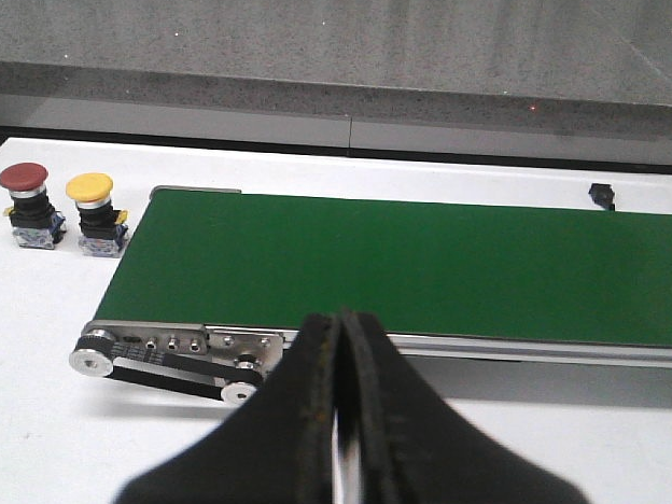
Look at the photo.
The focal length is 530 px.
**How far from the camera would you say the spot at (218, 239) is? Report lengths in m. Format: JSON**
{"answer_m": 0.427}

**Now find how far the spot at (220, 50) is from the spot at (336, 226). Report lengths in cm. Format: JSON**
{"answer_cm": 33.3}

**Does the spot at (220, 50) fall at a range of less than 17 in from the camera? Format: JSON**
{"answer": false}

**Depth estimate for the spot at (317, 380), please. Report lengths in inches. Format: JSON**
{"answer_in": 3.4}

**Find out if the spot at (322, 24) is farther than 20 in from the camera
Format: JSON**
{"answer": true}

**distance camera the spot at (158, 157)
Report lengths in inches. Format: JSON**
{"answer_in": 24.9}

